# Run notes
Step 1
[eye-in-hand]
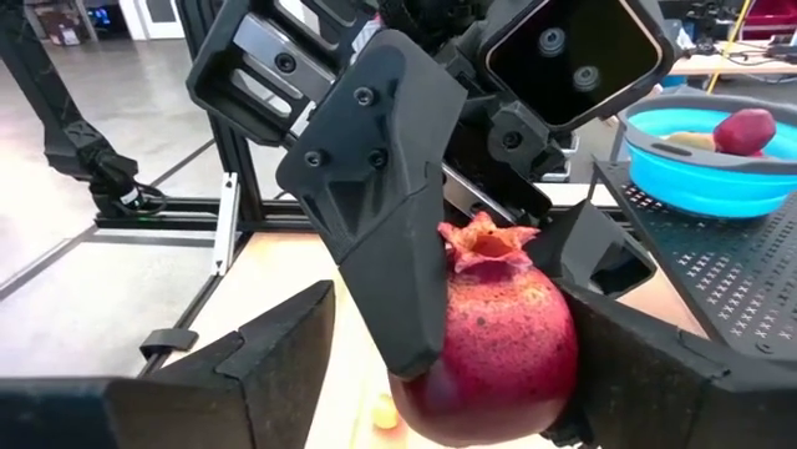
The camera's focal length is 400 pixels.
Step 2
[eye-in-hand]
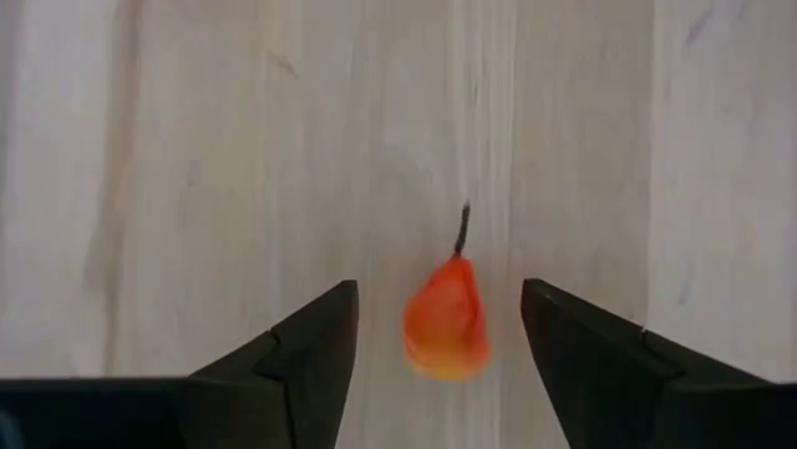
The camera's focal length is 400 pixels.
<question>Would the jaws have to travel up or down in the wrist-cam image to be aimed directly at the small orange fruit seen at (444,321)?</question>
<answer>down</answer>
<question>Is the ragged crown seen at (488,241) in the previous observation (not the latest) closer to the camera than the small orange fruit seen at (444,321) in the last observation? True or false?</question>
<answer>true</answer>
